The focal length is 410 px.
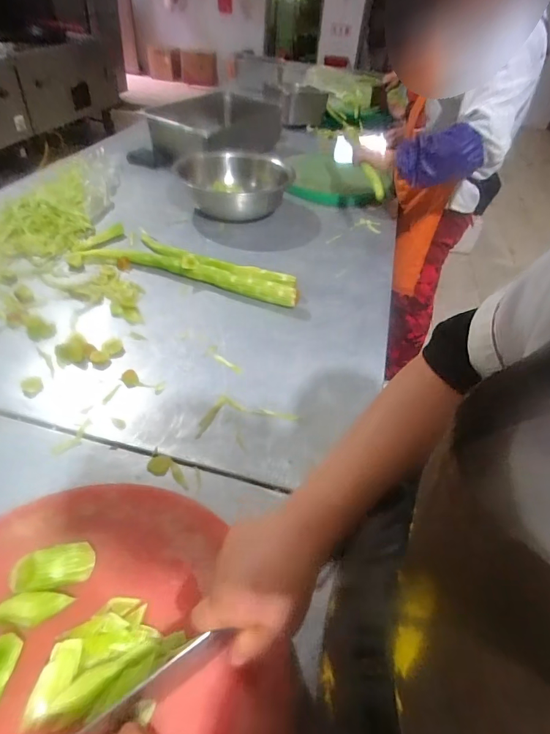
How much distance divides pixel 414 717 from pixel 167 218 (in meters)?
1.216

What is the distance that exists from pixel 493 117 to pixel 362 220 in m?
0.416

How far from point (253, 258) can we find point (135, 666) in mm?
908

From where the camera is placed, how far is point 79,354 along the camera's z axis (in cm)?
71.7

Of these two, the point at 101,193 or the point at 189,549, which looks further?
the point at 101,193

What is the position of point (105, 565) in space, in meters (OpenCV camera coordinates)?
(-0.185, 0.217, 0.445)

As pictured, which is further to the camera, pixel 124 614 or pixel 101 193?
pixel 101 193

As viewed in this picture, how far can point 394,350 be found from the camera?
5.453 feet

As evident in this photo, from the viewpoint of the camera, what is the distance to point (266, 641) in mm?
318

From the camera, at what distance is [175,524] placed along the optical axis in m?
0.480

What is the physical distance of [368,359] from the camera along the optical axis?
2.506 feet

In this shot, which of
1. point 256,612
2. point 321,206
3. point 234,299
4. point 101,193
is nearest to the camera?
point 256,612

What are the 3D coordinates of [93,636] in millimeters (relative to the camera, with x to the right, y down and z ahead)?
(-173, 256, 387)

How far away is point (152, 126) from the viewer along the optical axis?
4.459 ft

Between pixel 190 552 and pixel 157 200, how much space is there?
107.2cm

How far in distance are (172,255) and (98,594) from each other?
734mm

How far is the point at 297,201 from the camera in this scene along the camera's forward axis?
1.327 metres

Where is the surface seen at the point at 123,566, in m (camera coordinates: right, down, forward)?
(-0.166, 0.219, 0.447)

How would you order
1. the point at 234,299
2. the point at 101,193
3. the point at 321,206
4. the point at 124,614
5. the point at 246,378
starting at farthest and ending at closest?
the point at 321,206 → the point at 101,193 → the point at 234,299 → the point at 246,378 → the point at 124,614

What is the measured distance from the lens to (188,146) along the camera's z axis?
4.513 ft

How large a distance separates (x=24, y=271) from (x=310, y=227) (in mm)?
775

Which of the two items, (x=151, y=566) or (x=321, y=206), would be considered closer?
(x=151, y=566)

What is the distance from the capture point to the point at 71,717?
1.141 feet
